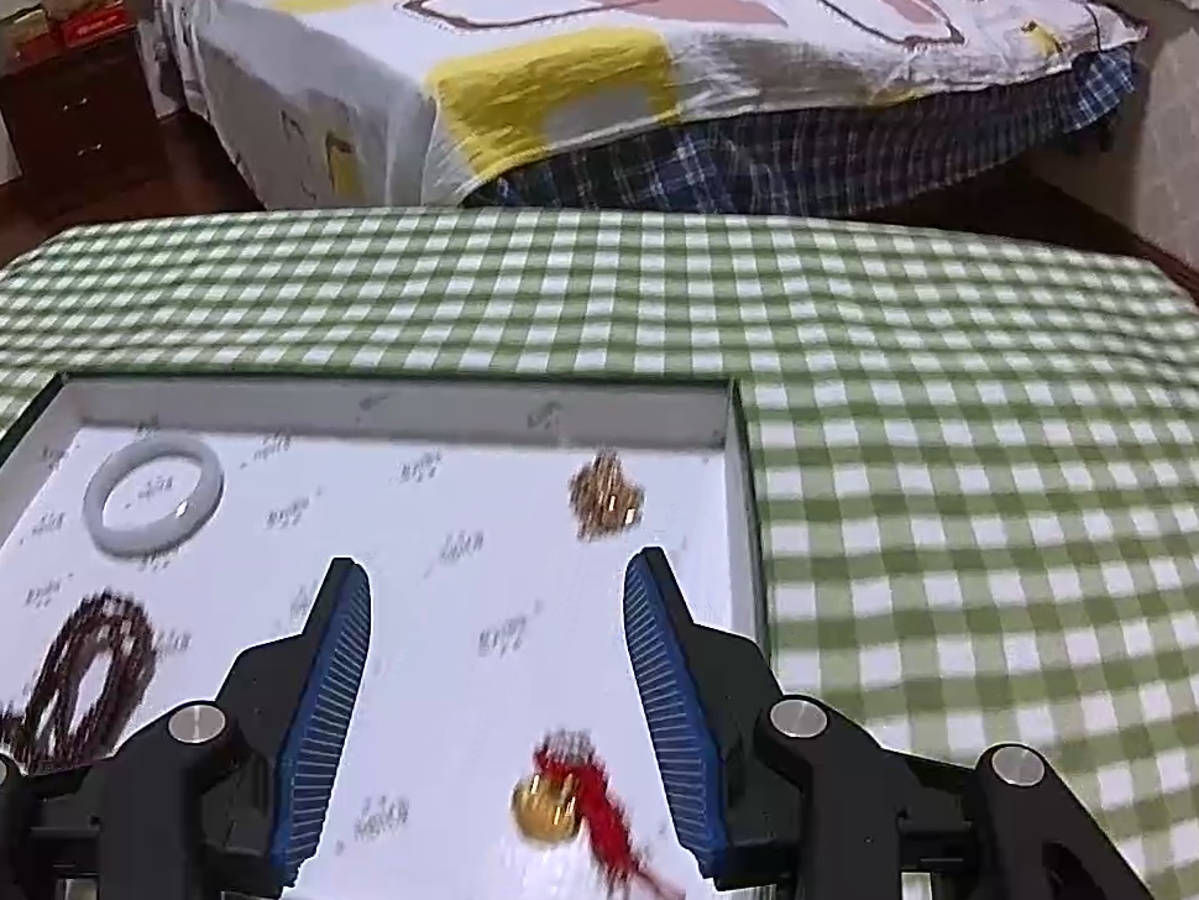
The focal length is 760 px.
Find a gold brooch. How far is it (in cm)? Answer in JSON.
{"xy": [608, 501], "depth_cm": 28.3}
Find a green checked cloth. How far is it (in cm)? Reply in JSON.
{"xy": [1041, 518], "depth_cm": 25.5}
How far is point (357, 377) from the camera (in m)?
0.327
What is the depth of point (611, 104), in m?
0.594
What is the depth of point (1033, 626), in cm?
21.9
